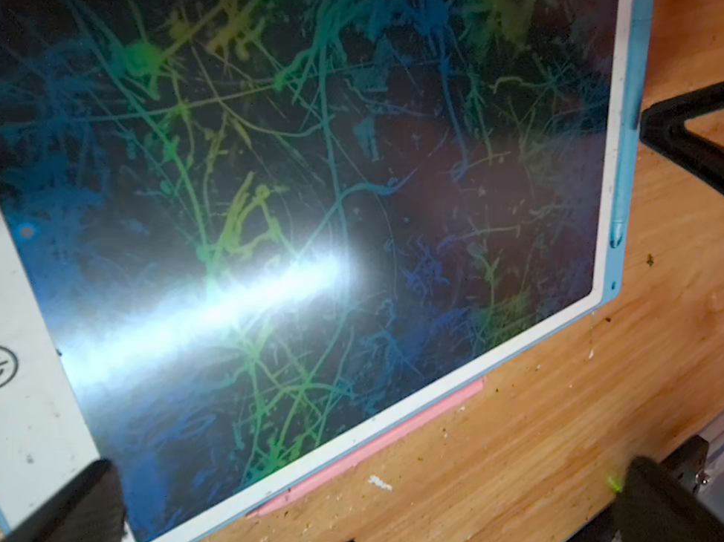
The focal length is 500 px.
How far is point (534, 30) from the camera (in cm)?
19.6
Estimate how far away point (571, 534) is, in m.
0.360
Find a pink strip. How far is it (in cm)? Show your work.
Location: (469, 390)
Edges: (255, 516), (484, 381)
Size in pixels = √((484 − 255)² + (516 − 381)²) = 266 px
Physical size ≈ 11.8 cm
Depth = focal length × physical size / size in pixels = 500 × 11.8 / 266 = 22.2 cm
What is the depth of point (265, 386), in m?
0.181
